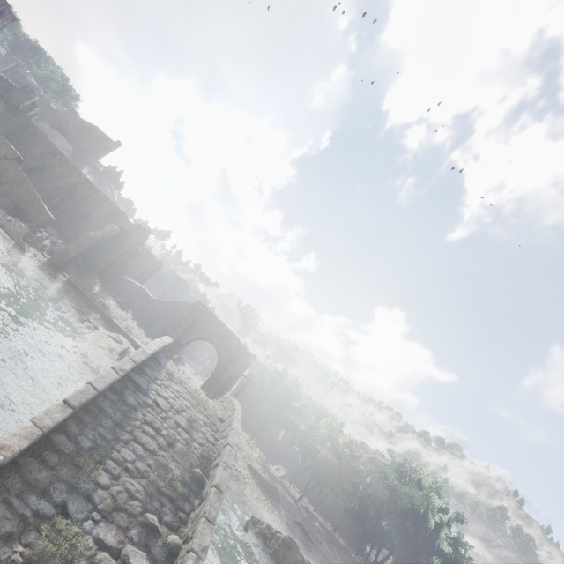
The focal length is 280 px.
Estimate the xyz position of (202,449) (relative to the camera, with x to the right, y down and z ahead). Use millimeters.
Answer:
(-2267, 4772, 8016)

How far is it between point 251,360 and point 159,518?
2021 cm

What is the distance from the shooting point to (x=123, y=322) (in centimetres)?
2436

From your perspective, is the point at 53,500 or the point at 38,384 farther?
the point at 38,384

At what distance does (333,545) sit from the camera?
26.8 metres

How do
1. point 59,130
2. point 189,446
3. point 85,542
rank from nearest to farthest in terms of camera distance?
point 85,542 → point 189,446 → point 59,130

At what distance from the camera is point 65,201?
33500mm

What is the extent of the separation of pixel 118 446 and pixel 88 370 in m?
10.4

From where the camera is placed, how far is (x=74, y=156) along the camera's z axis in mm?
62594

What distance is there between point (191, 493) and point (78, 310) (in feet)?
61.1

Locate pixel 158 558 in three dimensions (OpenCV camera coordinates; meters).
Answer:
(-2.34, 5.22, 5.33)

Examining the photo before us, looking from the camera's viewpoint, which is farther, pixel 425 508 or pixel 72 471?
pixel 425 508

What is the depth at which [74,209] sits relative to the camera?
33.9 metres

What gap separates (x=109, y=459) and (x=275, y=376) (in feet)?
98.0

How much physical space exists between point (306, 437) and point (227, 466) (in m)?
31.9

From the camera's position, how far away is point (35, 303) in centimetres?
1775

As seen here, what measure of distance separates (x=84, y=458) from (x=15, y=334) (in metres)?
12.2

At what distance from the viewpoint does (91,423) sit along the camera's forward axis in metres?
6.25

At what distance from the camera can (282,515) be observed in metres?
22.1

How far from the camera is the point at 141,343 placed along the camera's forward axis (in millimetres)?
25125

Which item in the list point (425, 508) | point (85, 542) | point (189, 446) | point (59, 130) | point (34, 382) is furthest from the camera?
point (59, 130)

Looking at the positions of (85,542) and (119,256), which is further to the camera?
(119,256)

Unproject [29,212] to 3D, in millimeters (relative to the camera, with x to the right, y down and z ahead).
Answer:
(-21362, -5853, 23859)
